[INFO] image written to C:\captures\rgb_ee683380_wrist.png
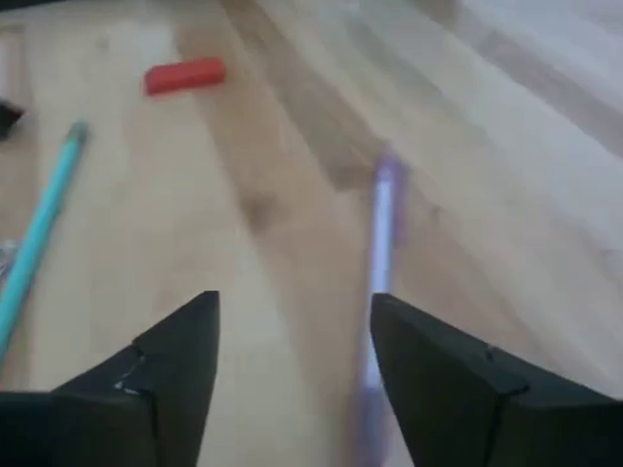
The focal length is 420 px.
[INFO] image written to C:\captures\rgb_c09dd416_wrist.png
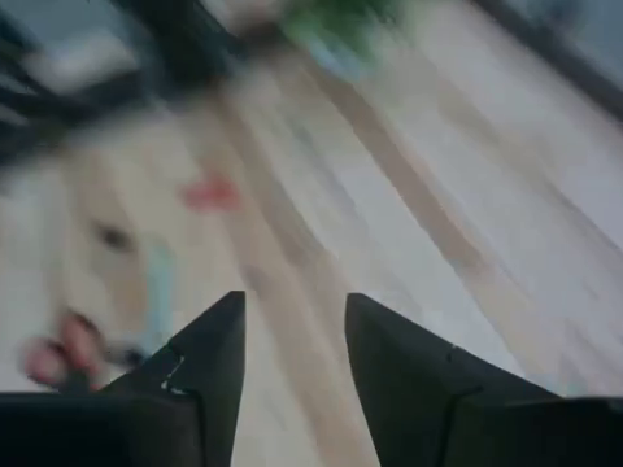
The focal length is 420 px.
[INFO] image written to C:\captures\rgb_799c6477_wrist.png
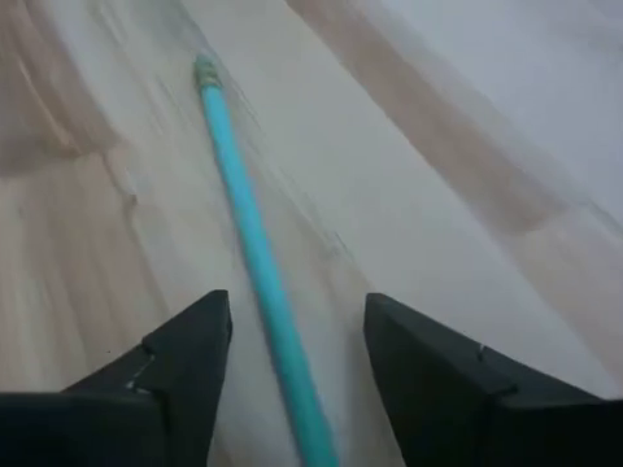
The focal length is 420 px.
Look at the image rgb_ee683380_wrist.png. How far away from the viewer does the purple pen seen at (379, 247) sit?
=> 7 in
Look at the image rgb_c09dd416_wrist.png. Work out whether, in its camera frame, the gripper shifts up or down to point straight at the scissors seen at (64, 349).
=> down
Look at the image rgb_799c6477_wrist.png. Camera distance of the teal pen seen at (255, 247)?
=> 4 in
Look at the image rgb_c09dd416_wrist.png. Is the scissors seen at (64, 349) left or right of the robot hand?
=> left
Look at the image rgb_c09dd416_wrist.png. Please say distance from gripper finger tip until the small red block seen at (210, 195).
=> 14 in
